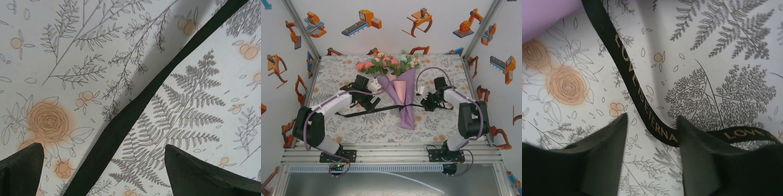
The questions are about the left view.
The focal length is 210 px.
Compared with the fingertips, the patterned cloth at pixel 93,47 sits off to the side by 10 mm to the left.
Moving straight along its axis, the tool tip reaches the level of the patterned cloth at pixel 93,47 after 85 mm.
